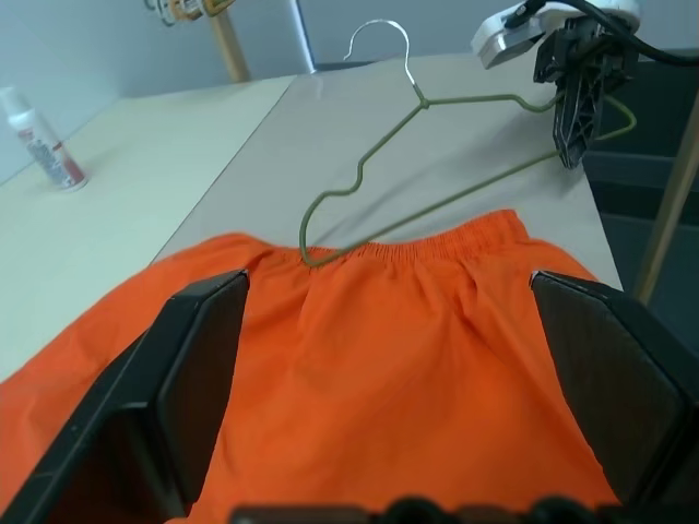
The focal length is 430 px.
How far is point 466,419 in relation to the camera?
0.22 meters

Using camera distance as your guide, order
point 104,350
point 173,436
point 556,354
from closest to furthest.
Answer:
point 173,436, point 556,354, point 104,350

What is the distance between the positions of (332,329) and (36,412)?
0.21 metres

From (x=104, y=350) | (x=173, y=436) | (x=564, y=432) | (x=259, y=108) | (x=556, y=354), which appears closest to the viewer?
(x=173, y=436)

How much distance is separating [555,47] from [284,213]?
27.7cm

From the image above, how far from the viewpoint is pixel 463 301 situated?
0.870ft

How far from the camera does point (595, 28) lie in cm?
31.8

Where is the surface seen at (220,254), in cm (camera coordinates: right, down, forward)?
(-10.1, -0.5, 34.3)

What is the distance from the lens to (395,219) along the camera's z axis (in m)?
0.39

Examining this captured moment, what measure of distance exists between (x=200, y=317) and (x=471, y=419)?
0.18m

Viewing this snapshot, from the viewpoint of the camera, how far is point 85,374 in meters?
0.31

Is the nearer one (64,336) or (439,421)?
(439,421)

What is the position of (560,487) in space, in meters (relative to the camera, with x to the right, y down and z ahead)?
(0.094, 0.100, 0.189)

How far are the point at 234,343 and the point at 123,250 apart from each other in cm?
42.8

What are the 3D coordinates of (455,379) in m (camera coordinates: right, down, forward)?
(0.059, 0.065, 0.236)

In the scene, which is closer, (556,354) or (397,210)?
(556,354)

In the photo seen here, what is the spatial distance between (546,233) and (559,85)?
0.13 metres

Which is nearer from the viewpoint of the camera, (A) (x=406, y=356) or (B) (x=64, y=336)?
(A) (x=406, y=356)

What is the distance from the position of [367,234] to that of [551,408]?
0.709 ft

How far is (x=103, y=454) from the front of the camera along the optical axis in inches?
2.29

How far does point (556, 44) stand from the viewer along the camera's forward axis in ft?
1.11

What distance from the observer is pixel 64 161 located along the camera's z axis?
1.998 ft

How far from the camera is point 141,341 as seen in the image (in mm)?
70
